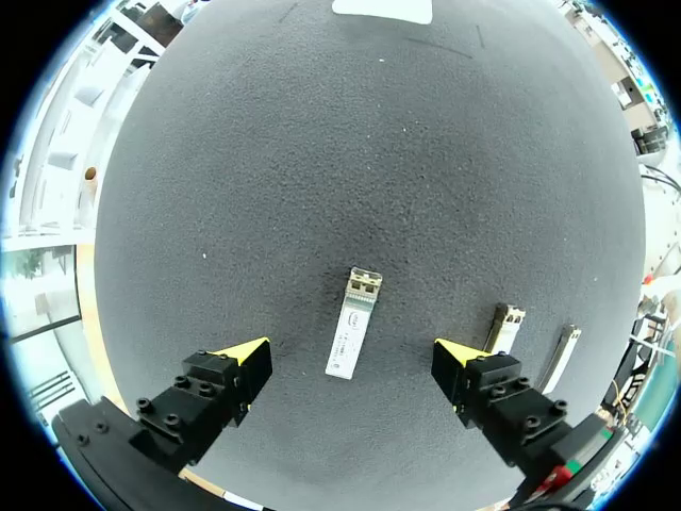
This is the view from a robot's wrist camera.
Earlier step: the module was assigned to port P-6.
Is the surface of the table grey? Yes, the table surface is grey.
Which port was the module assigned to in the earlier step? The module was assigned to port P-6.
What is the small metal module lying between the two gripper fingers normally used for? Connecting network equipment to fiber-optic cables
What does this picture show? A wide-angle view shows two black gripper fingers with yellow tips over a grey surface, with a small metal transceiver module between them and two similar ones to the right.
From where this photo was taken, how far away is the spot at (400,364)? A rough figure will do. The image puts the spot at (400,364) at a depth of 4 inches.
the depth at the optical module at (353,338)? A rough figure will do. The distance between the lens and the optical module at (353,338) is 4 inches.
